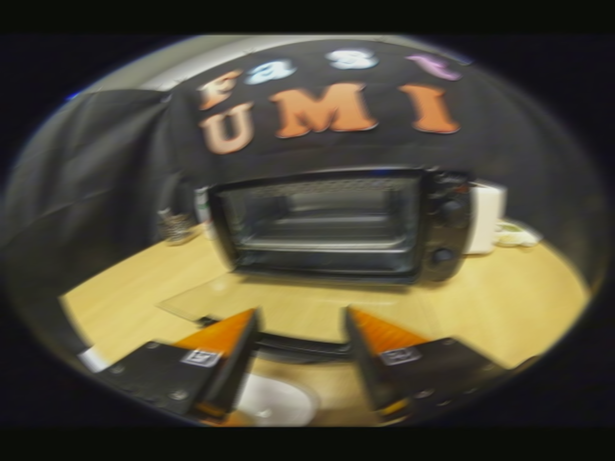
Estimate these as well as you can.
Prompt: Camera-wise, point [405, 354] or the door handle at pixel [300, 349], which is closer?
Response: point [405, 354]

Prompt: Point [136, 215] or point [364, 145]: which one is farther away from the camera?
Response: point [136, 215]

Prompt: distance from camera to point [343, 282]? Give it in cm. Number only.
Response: 28.7

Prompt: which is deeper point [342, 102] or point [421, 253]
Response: point [342, 102]

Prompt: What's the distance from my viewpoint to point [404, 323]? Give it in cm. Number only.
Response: 20.5

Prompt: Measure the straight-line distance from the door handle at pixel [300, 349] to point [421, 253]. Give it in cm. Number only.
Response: 18.9

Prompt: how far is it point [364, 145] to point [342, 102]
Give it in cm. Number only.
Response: 21.9

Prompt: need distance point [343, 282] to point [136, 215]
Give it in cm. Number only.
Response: 110.4

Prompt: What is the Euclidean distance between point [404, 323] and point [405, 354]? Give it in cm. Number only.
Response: 16.5

